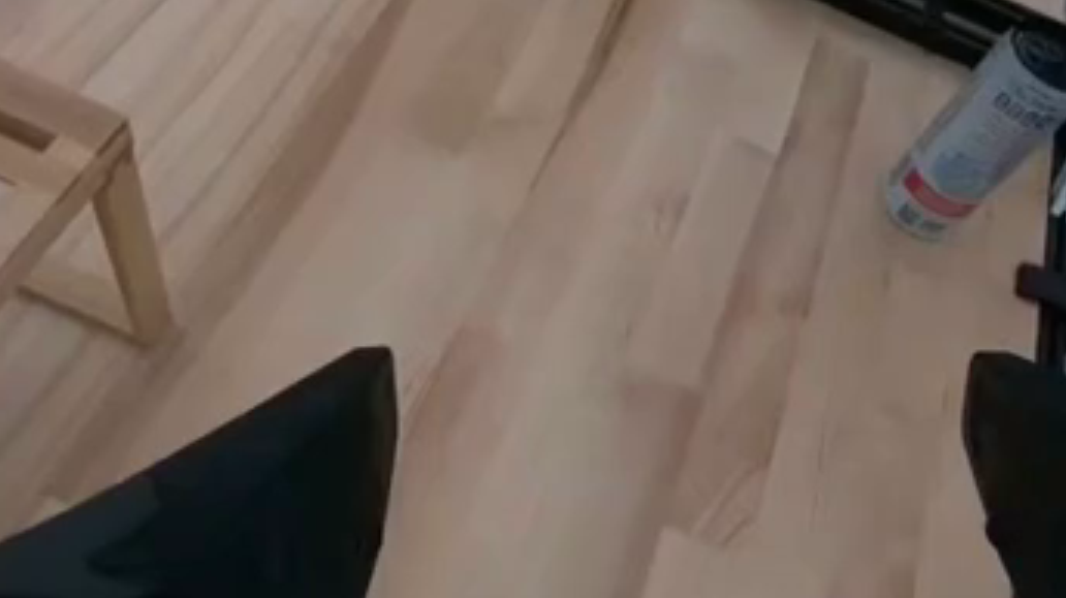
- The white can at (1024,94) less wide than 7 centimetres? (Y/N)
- Y
